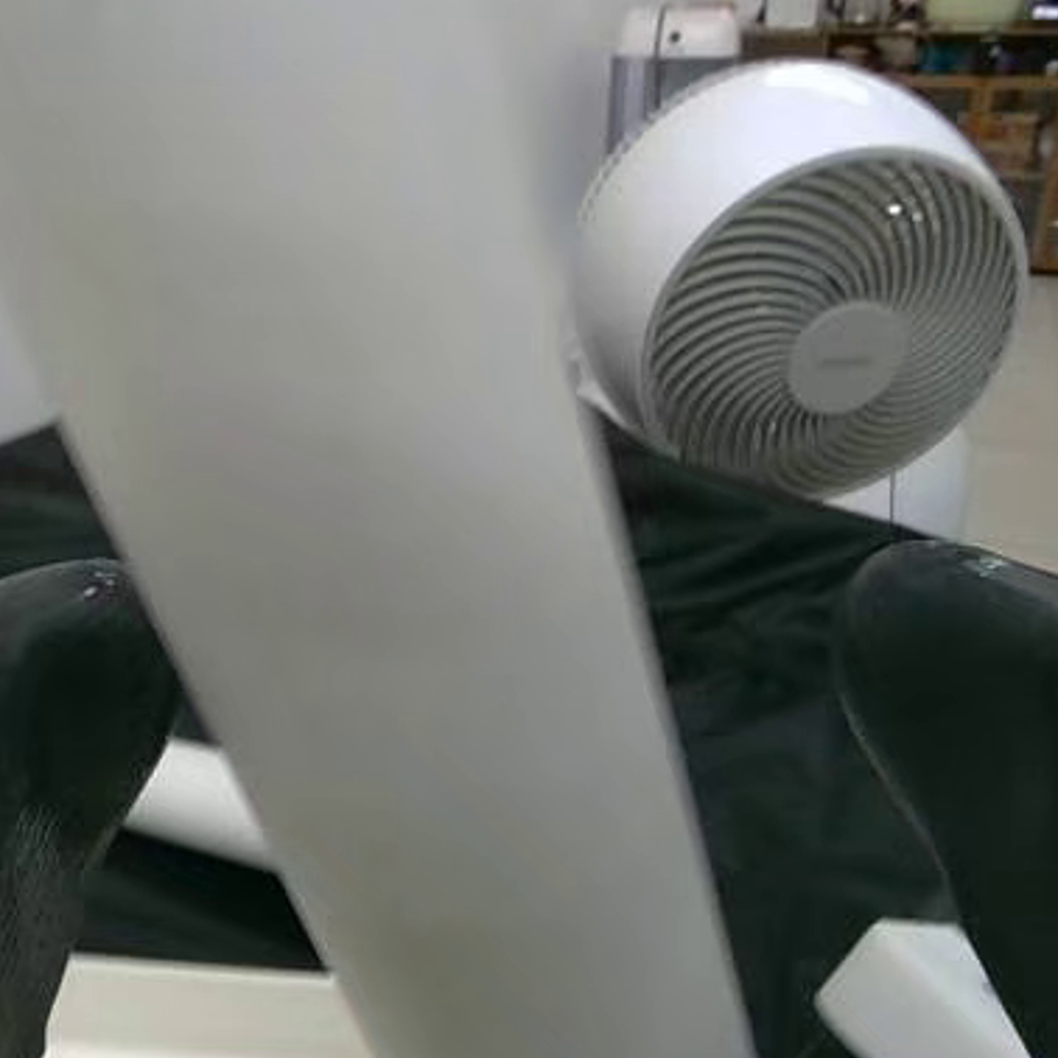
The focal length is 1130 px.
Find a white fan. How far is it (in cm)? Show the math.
Position in the image: (804, 292)
Edge pixels: (581, 215), (1011, 331)
Size in the image = sqrt((1011 - 581)**2 + (331 - 215)**2) = 445 px
True size ~ 27.2 cm
Distance = focal length * true size / size in the image = 1130 * 27.2 / 445 = 69.1 cm
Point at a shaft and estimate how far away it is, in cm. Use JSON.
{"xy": [345, 544], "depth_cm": 7.4}
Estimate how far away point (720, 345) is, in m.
0.685
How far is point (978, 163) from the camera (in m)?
0.625
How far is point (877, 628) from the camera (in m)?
0.092
